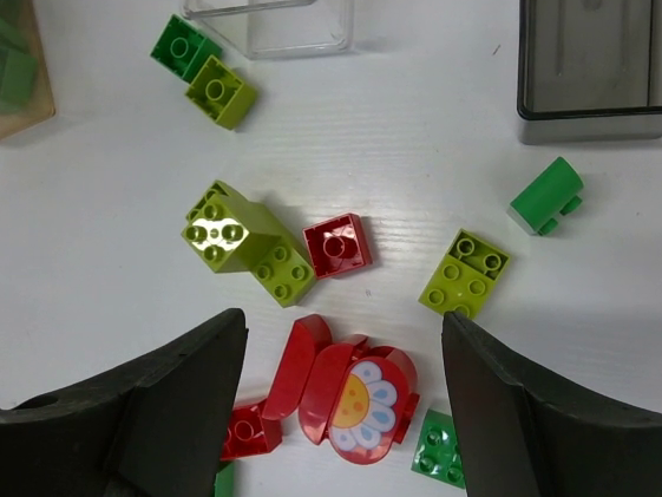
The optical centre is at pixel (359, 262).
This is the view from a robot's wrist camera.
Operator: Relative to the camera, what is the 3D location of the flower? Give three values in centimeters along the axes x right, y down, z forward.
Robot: (0.2, 8.6, 25.8)
